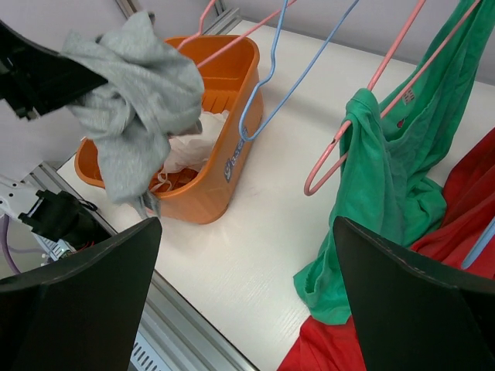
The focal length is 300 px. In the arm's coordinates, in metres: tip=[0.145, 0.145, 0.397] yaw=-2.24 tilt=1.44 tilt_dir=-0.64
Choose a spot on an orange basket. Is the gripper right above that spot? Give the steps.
Orange basket: pixel (198, 197)
Spot straight below the gripper: (302, 326)
Error right in the picture ≈ -0.141 m
Error up in the picture ≈ 0.183 m
Picture right, in the arm's axes = (cos(yaw), sin(yaw)) = (cos(-2.24), sin(-2.24)) = (-0.620, -0.784)
Picture up, in the arm's axes = (-sin(yaw), cos(yaw)) = (0.784, -0.620)
Move = error right · picture right + error up · picture up = -0.141 · (-0.620, -0.784) + 0.183 · (0.784, -0.620) = (0.231, -0.003) m
Target = tip + move = (0.145, 0.145) + (0.231, -0.003) = (0.376, 0.142) m
Length of the move = √(0.231² + (-0.003)²) = 0.231 m
Lined up (within 0.02 m)? 0.231 ≥ 0.02, so no
